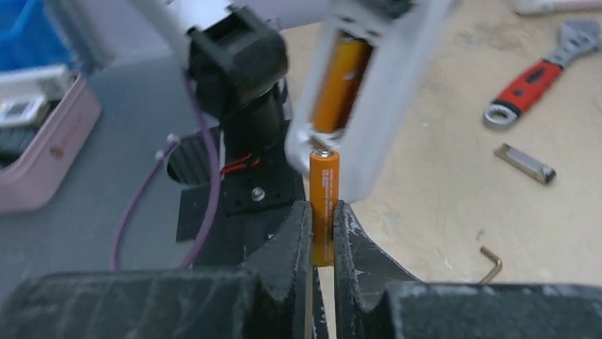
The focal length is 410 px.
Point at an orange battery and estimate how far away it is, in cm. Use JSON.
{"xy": [351, 53], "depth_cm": 16.4}
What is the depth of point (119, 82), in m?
0.610
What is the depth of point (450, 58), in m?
0.542
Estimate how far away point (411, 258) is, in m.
0.339
